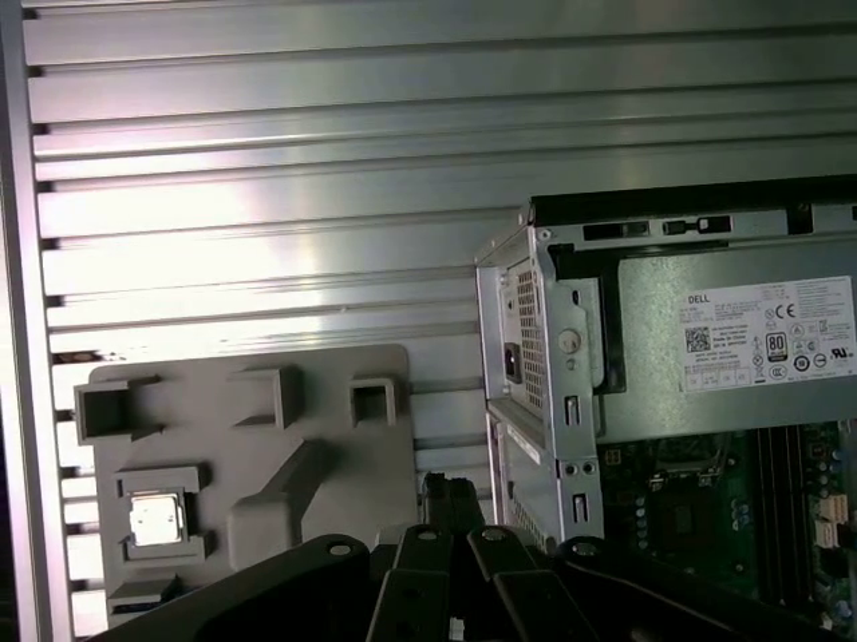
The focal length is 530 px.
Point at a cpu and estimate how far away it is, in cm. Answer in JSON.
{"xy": [153, 519], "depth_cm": 34.9}
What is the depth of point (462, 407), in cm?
37.5
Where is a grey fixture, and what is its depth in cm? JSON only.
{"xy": [241, 454], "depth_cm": 36.3}
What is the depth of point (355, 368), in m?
0.37
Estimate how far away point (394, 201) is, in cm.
37.2
